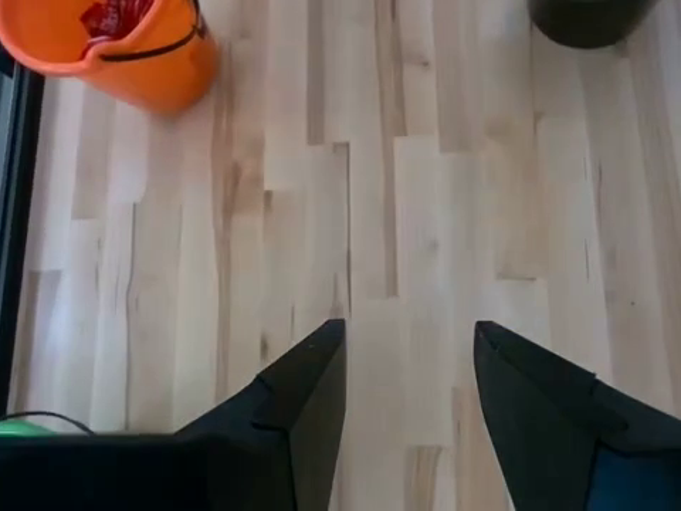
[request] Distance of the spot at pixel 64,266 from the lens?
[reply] The spot at pixel 64,266 sits about 19.7 inches away.
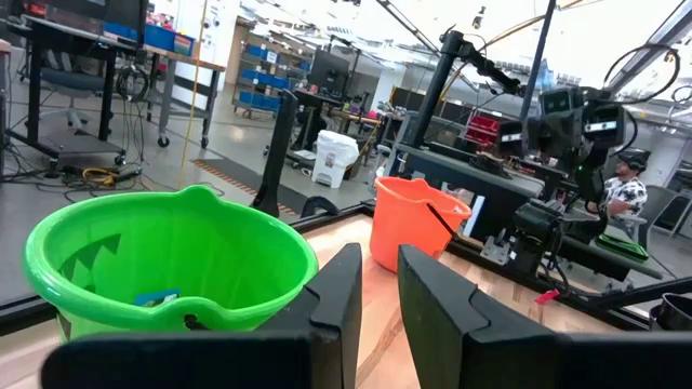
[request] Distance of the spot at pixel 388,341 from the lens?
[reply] The spot at pixel 388,341 sits about 15.4 inches away.
